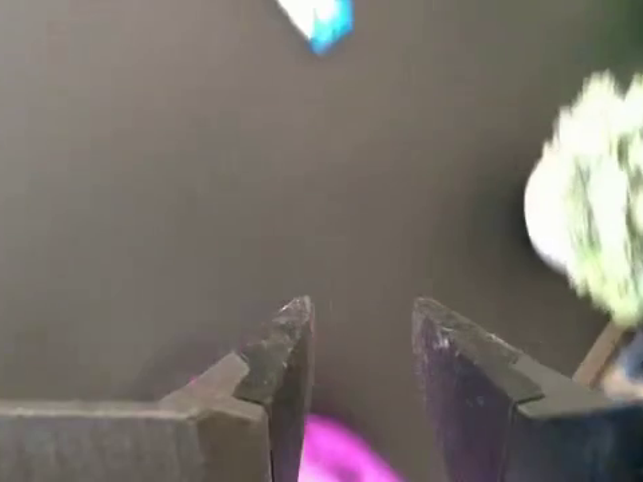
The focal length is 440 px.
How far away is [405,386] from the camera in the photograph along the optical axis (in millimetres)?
335

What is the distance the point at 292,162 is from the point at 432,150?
10.9 centimetres

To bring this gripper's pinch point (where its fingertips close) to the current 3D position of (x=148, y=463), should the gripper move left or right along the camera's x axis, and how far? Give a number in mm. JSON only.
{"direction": "left", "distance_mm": 26}

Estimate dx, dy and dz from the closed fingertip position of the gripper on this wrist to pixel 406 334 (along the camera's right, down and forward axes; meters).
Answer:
(0.054, 0.052, 0.224)

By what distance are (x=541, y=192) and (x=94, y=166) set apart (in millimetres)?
303

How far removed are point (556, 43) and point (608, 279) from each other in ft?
0.681

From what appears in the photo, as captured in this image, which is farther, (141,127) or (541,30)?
(541,30)

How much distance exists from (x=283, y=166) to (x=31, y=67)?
0.162 metres

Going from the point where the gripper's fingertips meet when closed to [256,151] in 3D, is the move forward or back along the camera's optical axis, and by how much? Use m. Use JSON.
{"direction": "forward", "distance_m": 0.188}

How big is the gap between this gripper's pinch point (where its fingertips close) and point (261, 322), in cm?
20.4

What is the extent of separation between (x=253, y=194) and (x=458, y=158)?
162mm

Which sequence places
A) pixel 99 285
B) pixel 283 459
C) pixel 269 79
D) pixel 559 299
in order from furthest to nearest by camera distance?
pixel 559 299
pixel 269 79
pixel 99 285
pixel 283 459

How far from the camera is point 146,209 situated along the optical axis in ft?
0.920

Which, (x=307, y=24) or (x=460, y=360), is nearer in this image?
(x=460, y=360)

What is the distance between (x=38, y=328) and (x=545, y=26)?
0.435 metres

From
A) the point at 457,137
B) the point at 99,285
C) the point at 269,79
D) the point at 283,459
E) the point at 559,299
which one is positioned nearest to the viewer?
the point at 283,459

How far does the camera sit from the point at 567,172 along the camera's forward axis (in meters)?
0.275

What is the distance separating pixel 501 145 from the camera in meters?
0.347

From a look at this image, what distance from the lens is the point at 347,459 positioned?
29.6cm

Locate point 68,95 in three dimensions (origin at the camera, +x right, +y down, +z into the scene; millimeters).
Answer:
(-154, -89, 266)

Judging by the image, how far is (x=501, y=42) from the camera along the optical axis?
34.2cm

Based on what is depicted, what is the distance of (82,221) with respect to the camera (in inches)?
10.66

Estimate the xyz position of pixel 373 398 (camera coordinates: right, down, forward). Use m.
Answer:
(0.039, 0.120, 0.328)

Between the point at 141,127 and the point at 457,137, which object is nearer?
the point at 141,127

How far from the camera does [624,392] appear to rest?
0.364 metres

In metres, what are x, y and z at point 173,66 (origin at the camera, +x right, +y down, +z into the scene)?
(-0.095, -0.113, 0.281)

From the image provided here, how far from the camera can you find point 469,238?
34.4 cm
